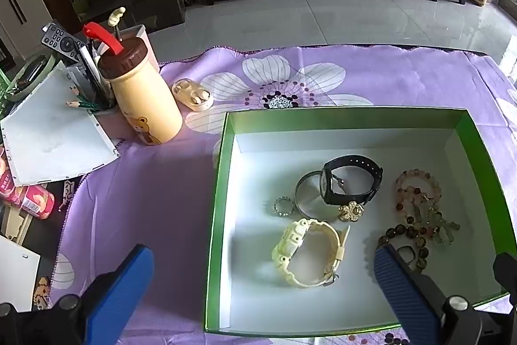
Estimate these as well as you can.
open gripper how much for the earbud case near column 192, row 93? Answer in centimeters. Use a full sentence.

Width-wise, the earbud case near column 192, row 93 comes in at 4.1 centimeters.

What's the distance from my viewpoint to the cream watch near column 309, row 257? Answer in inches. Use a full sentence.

The distance between the lens and the cream watch near column 309, row 257 is 9.9 inches.

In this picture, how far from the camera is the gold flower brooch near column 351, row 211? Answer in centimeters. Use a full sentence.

The gold flower brooch near column 351, row 211 is at a depth of 25.7 centimeters.

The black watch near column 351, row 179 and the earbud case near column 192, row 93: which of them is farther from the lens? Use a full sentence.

Of the black watch near column 351, row 179 and the earbud case near column 192, row 93, the camera is farther from the earbud case.

